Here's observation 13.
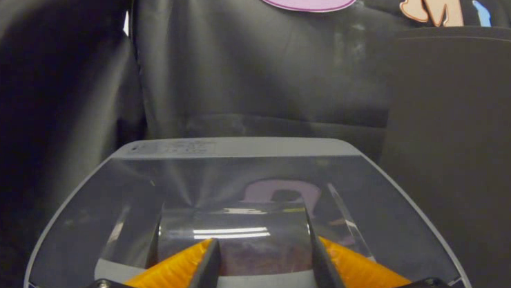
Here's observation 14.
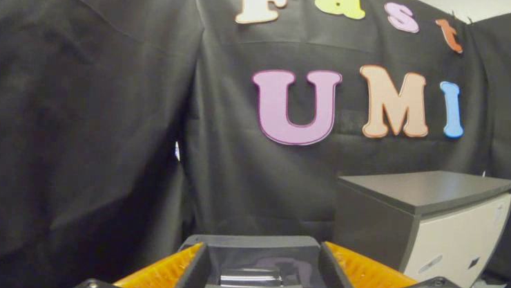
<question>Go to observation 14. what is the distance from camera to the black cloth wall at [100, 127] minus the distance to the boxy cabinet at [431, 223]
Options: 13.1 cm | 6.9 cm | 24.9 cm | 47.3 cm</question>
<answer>13.1 cm</answer>
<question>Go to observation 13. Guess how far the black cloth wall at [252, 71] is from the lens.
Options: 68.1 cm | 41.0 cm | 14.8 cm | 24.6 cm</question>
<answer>41.0 cm</answer>
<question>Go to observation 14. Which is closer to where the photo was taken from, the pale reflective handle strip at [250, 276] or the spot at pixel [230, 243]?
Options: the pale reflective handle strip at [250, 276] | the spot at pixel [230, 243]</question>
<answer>the pale reflective handle strip at [250, 276]</answer>
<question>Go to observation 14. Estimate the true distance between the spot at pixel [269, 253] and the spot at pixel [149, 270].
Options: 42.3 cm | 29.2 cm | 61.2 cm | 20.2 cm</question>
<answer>42.3 cm</answer>
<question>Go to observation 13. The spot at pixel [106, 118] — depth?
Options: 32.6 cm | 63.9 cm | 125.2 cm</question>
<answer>32.6 cm</answer>
